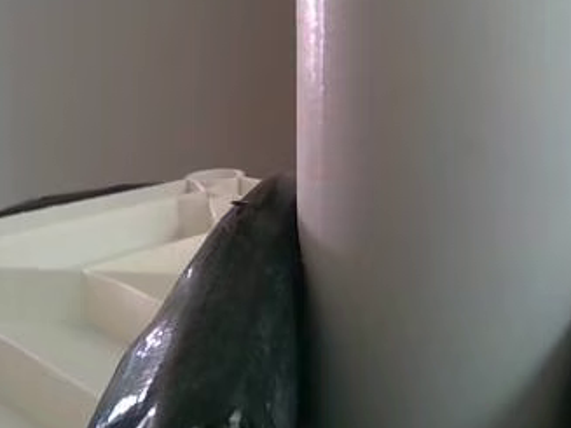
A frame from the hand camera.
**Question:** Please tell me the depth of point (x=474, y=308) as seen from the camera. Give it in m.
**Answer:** I'd say 0.064 m.

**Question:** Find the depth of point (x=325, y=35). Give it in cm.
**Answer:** 6.7 cm.

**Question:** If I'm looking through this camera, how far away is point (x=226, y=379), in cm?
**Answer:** I'd estimate 6.0 cm.

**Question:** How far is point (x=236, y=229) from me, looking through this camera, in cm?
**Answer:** The camera is 7.6 cm from point (x=236, y=229).

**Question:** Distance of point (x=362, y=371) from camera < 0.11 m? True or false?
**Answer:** True

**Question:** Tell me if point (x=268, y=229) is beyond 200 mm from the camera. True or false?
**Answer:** False

